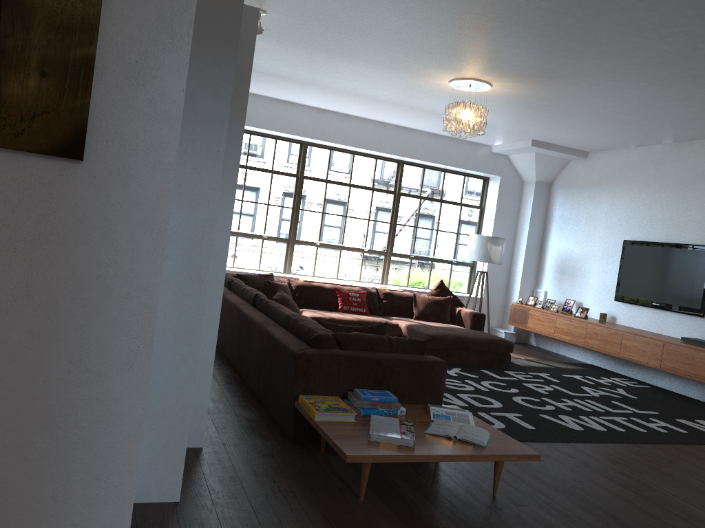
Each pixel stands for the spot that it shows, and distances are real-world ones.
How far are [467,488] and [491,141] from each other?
22.0 ft

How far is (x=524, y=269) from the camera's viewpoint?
31.4 feet

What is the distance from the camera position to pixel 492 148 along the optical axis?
945cm

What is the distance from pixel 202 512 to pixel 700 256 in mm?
6447

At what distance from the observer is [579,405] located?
571cm

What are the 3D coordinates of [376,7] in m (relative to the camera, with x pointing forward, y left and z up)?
(4.55, -0.18, 1.91)

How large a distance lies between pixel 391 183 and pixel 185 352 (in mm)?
7022

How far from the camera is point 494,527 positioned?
287 cm

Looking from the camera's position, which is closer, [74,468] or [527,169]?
[74,468]

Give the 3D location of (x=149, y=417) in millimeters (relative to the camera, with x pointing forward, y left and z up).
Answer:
(2617, 872, -660)

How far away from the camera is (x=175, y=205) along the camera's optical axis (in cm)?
258

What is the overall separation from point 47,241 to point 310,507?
200cm

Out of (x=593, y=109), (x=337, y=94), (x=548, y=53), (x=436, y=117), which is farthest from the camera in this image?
(x=436, y=117)

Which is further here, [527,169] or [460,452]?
[527,169]

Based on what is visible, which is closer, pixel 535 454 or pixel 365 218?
pixel 535 454

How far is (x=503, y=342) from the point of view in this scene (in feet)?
23.1

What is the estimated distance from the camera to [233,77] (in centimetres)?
262

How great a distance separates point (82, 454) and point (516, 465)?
305 cm

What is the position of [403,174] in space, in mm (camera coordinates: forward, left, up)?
(9415, -780, 1375)

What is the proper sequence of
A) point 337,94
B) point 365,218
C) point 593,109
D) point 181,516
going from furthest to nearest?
point 365,218 → point 337,94 → point 593,109 → point 181,516

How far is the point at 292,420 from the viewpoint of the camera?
360 centimetres

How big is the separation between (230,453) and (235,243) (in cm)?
547

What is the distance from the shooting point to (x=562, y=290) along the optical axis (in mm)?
9111
